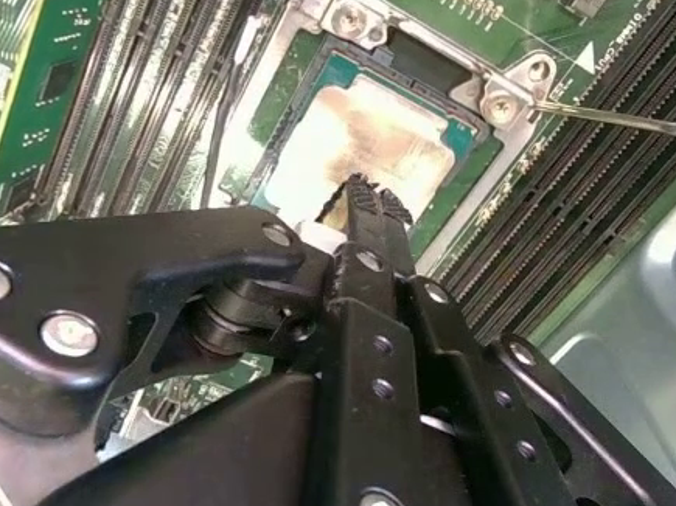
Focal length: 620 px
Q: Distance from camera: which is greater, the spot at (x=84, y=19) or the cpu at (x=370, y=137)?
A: cpu at (x=370, y=137)
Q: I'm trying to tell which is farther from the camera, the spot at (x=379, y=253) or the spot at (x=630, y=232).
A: spot at (x=630, y=232)
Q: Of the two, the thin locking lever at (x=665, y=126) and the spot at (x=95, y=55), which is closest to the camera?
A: thin locking lever at (x=665, y=126)
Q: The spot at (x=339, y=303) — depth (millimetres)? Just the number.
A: 101
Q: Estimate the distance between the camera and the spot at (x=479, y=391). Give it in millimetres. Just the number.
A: 93
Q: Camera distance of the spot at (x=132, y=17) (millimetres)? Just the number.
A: 153
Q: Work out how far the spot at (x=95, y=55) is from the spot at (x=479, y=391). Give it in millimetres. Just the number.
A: 127
